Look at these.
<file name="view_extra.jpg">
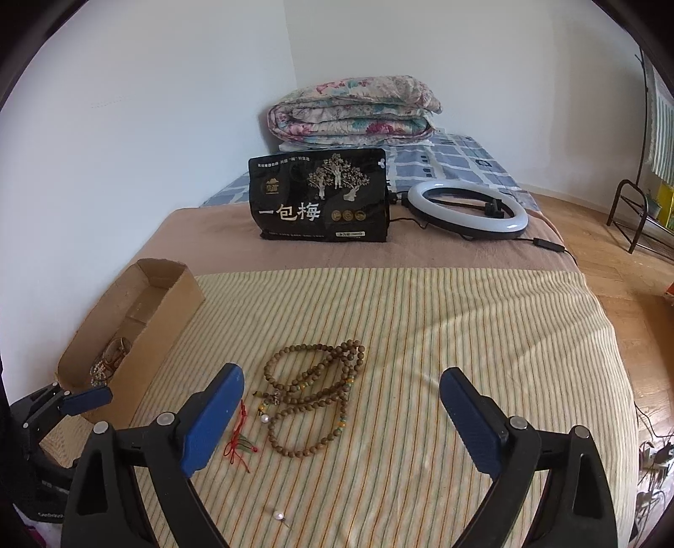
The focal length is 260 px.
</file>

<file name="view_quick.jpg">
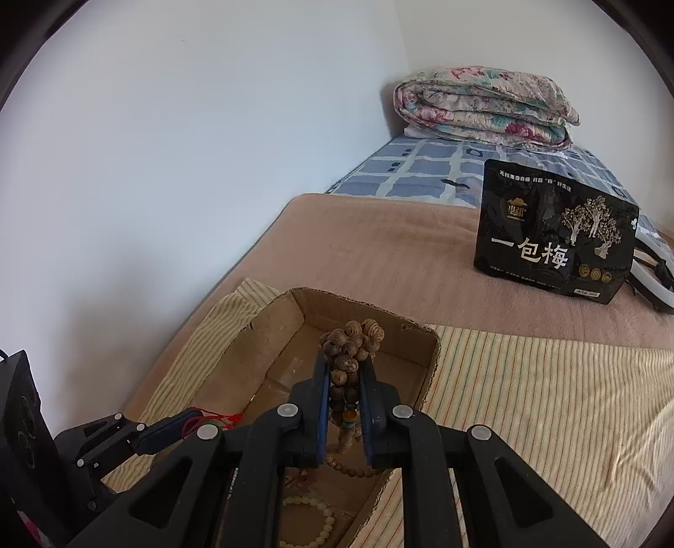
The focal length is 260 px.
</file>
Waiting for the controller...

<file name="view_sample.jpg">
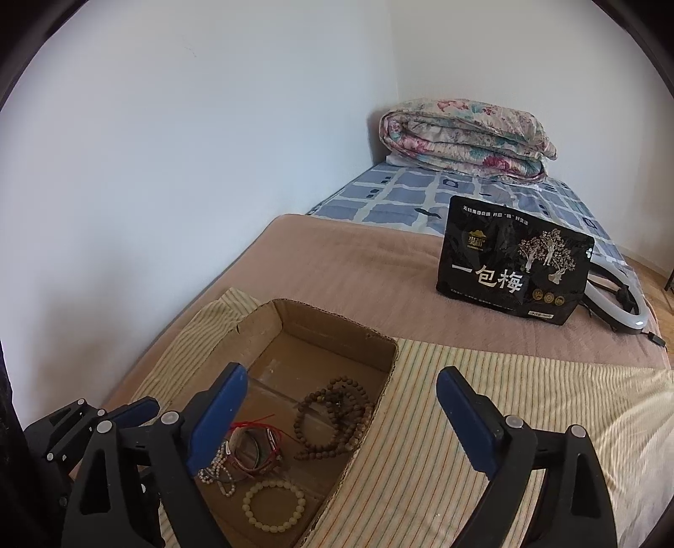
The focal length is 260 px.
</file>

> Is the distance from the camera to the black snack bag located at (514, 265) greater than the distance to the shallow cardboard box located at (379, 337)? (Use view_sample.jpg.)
Yes
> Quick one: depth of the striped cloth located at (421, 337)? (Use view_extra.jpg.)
26.2 cm
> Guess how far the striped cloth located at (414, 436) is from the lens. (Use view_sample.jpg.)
22.6 cm
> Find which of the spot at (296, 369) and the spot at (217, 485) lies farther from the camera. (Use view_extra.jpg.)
The spot at (296, 369)
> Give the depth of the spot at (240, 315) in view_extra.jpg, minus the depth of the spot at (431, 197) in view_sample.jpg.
-36.5 cm
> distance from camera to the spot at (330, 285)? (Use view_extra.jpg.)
34.3 cm
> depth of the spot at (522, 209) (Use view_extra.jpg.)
40.4 cm
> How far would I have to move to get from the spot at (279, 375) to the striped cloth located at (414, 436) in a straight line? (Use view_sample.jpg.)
16.5 cm
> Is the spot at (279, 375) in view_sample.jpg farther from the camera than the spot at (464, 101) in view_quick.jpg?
No
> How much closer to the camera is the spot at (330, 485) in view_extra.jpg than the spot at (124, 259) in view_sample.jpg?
11.7 cm
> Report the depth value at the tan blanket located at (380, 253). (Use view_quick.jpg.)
38.2 cm
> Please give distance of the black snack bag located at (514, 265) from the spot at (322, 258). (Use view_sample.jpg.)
32.7 cm
